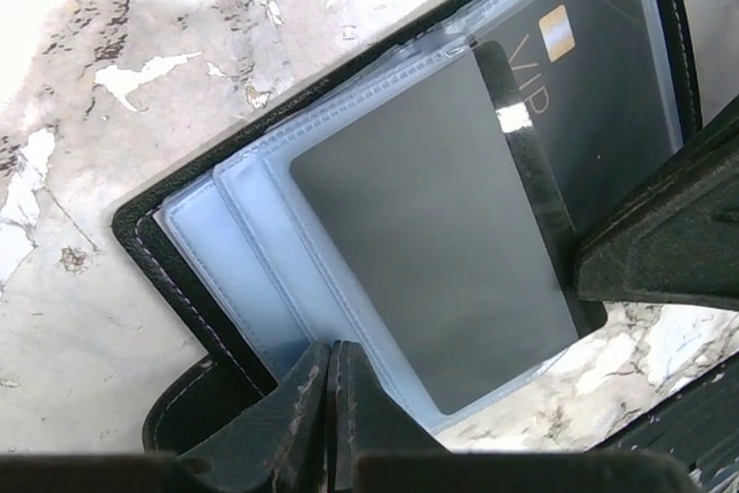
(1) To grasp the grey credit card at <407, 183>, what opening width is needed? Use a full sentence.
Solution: Edge to edge, the grey credit card at <407, 183> spans 0.049 m.
